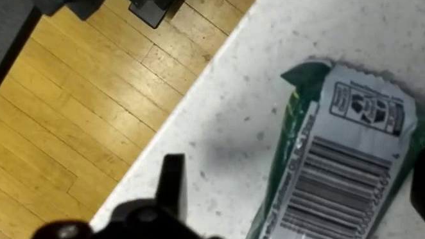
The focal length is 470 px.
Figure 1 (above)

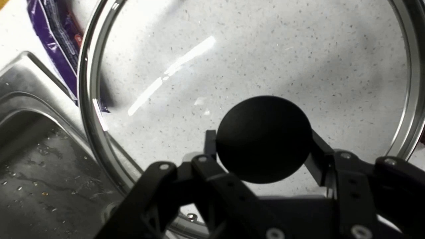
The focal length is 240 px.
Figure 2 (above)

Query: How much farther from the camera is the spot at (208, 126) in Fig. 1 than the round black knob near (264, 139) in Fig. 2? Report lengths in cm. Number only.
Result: 2.9
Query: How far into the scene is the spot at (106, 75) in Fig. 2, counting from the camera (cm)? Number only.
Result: 27.5
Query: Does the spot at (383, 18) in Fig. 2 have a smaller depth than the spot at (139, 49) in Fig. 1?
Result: Yes.
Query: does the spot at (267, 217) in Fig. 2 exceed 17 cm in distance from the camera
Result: No.
